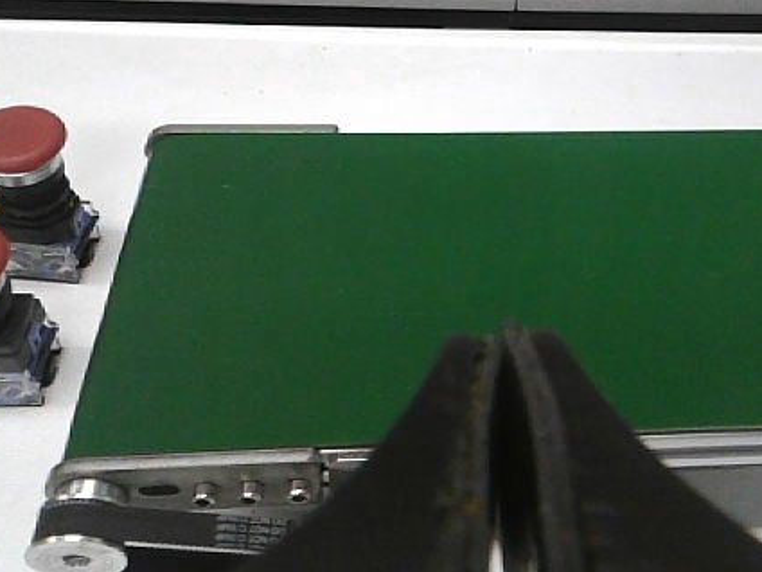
**Moving forward 38 centimeters along where it's aimed, does the hand stay short of the green conveyor belt?**
No.

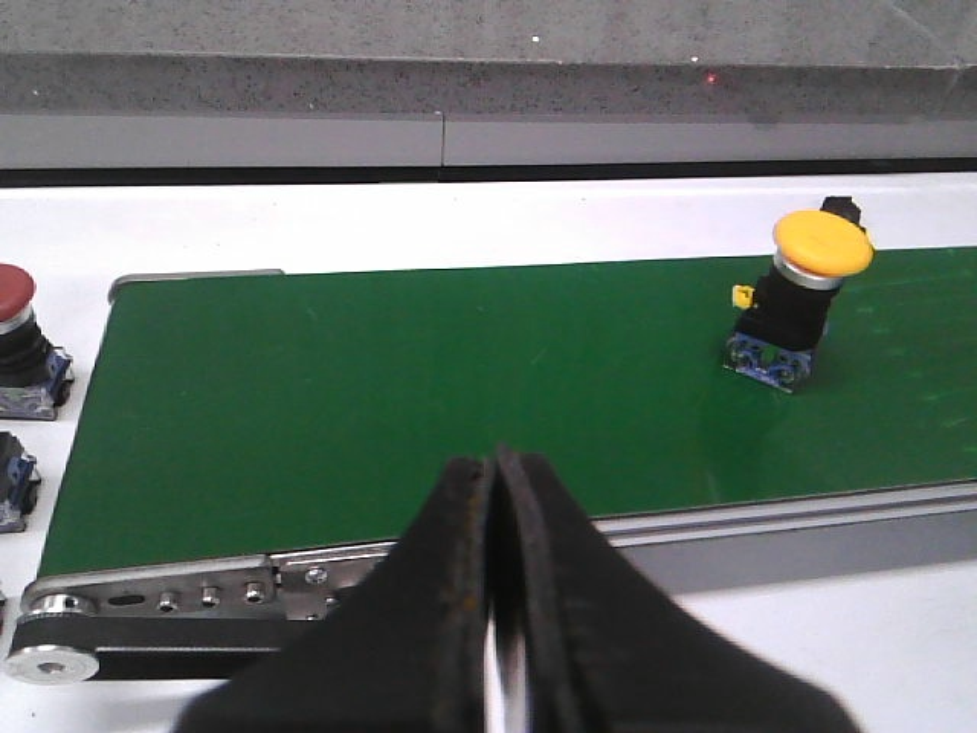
**Moving forward 10 centimeters along where it's aimed, does the hand stay short of the red button?**
Yes.

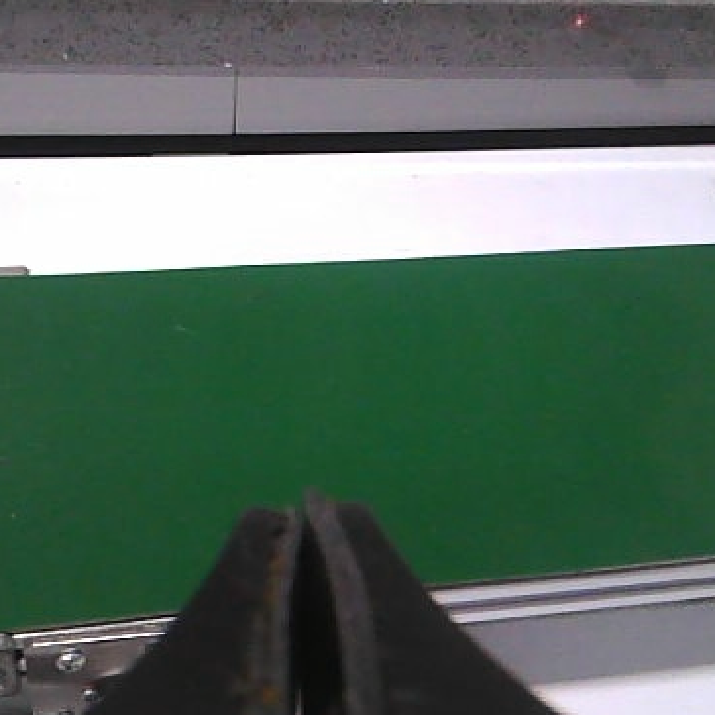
**Moving forward 45 centimeters along where it's aimed, does the hand stay short of the green conveyor belt?**
No.

